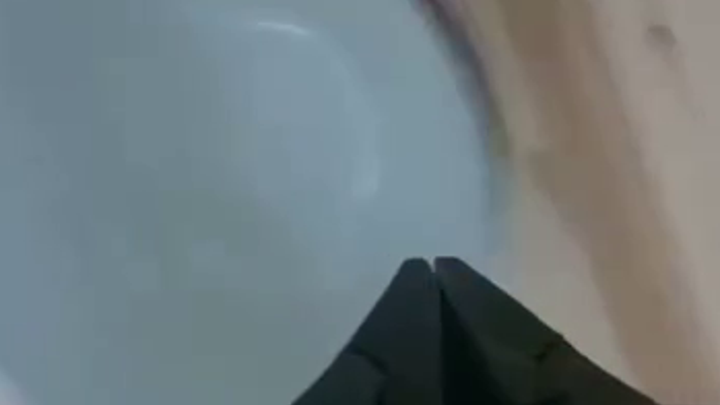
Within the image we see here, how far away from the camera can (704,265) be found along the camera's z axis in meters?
0.296

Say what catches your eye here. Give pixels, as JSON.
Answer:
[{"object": "top white bowl", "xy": [172, 122]}]

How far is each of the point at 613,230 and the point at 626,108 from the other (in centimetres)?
5.5

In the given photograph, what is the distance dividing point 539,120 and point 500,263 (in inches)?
2.72

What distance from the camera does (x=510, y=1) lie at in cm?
26.4

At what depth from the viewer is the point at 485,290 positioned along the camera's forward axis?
0.093 metres

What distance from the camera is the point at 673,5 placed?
10.07 inches

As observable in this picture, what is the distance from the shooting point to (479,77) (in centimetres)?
27.7

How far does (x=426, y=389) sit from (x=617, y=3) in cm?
23.3

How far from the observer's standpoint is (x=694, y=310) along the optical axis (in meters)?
0.306

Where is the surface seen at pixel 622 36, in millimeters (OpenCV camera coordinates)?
(104, -66, 263)

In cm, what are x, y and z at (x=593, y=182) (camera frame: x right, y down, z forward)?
(10.0, -0.9, 28.9)

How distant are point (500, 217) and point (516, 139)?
0.037 metres

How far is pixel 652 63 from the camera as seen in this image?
0.871ft

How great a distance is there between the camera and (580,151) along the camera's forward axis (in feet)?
0.931
